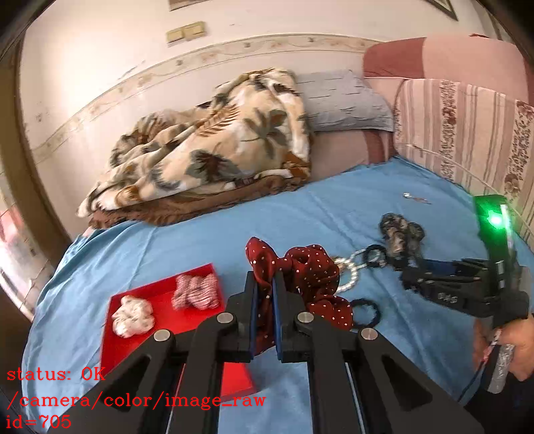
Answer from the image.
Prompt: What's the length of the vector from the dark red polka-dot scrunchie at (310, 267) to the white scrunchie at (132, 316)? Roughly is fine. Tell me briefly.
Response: Just about 320 millimetres.

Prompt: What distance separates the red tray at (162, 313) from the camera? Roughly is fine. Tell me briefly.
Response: Approximately 308 millimetres.

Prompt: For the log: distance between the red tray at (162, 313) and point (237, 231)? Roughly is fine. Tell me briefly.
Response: I'd say 256 millimetres.

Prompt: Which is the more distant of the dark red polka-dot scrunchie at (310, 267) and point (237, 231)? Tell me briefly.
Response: Point (237, 231) is further.

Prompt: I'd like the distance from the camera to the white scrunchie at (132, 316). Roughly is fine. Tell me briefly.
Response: Its depth is about 272 millimetres.

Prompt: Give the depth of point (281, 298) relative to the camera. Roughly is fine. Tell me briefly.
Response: About 94 millimetres.

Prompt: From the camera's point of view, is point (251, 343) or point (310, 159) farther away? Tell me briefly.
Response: It would be point (310, 159).

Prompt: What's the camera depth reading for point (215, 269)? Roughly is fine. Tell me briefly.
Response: Around 394 millimetres.

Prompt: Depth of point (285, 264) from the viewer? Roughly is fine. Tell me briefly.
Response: The depth is 121 millimetres.

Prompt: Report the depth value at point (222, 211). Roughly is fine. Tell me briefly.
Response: Depth: 593 millimetres.

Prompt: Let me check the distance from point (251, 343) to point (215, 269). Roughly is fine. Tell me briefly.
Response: It comes to 340 millimetres.

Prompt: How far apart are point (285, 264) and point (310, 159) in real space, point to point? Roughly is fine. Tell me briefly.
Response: My estimate is 582 millimetres.

